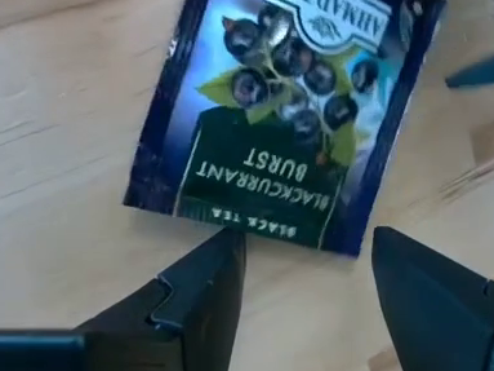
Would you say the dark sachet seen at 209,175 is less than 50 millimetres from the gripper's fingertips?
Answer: yes
